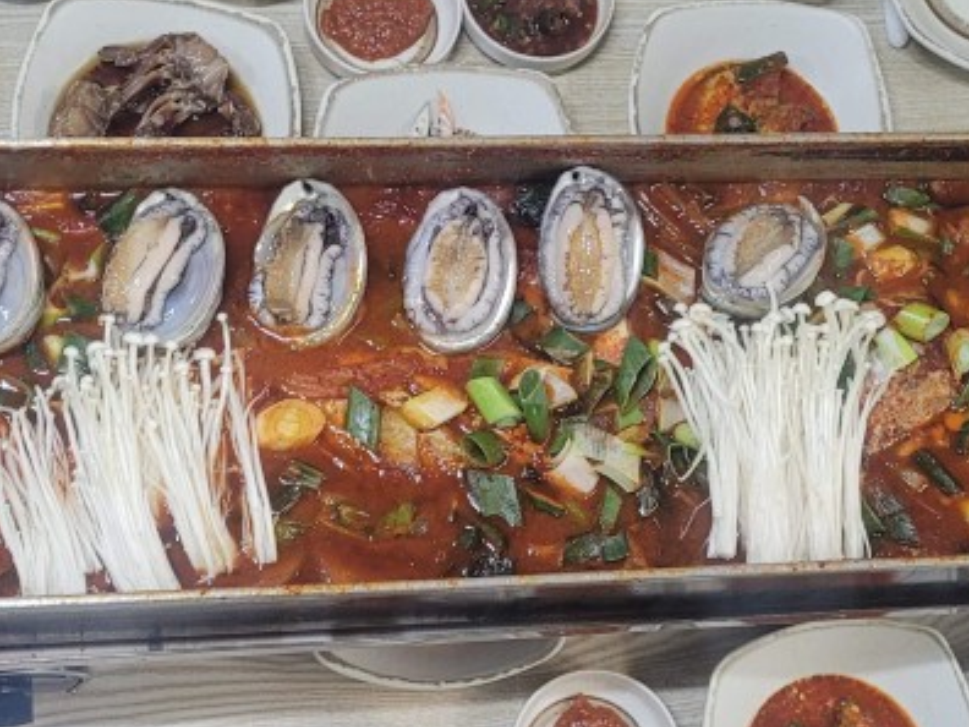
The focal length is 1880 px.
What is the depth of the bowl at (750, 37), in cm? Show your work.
Endpoints: (629, 82), (884, 78)
Real span ≈ 14.3 cm
Span in the image = √((884 - 629)² + (82 - 78)²) = 255 px
Depth = focal length · real span / span in the image = 1880 · 14.3 / 255 = 105.4 cm
